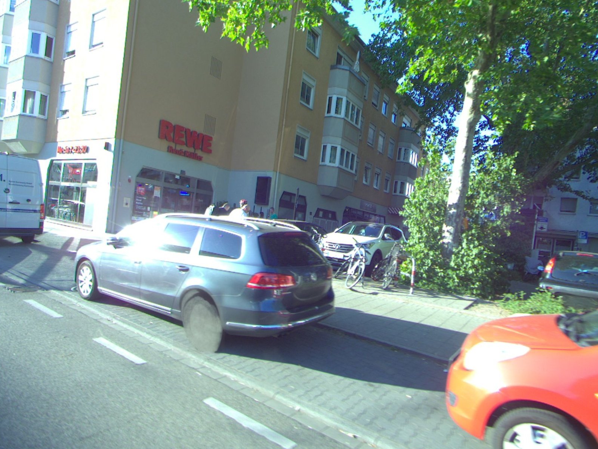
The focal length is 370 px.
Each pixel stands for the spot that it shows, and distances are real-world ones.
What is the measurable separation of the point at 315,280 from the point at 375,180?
25.7m

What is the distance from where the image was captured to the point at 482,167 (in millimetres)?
10708

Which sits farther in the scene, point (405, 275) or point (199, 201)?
point (199, 201)

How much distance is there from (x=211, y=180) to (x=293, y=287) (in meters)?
15.8

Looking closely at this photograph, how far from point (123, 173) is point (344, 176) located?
40.5ft

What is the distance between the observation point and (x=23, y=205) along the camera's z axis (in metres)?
10.5

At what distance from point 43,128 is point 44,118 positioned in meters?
0.49

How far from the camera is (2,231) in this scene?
10.1 meters

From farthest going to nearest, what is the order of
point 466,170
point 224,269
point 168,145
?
1. point 168,145
2. point 466,170
3. point 224,269

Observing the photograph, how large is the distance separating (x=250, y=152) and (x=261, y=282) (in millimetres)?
16161

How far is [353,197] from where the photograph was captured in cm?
2604

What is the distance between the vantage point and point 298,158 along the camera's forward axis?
20063 millimetres

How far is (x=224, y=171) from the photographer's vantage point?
19.8 m

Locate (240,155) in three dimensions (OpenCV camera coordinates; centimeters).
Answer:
(-312, -353, 1980)

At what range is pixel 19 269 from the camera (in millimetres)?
7846

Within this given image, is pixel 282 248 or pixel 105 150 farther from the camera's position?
pixel 105 150

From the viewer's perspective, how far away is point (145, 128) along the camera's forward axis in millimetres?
15863

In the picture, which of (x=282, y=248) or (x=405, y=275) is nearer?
(x=282, y=248)

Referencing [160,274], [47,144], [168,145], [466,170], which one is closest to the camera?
[160,274]

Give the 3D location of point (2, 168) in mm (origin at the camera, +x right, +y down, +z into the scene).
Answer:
(-8126, -1471, 10114)

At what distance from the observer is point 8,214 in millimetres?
10226

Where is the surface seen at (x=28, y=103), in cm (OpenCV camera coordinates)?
(-1356, -581, 1864)

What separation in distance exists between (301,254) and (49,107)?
19.6 m
